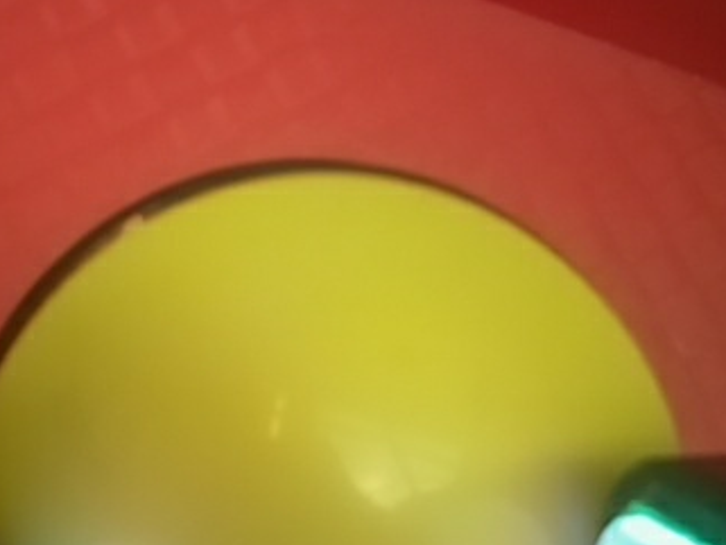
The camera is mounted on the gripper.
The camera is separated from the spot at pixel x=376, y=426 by 6.6 centimetres.
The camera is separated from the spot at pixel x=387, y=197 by 7.0 centimetres.
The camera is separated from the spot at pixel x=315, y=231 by 6.8 centimetres.
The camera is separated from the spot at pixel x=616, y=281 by 10.9 centimetres.
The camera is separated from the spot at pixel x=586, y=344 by 7.2 centimetres.
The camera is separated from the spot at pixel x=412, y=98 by 10.9 centimetres.
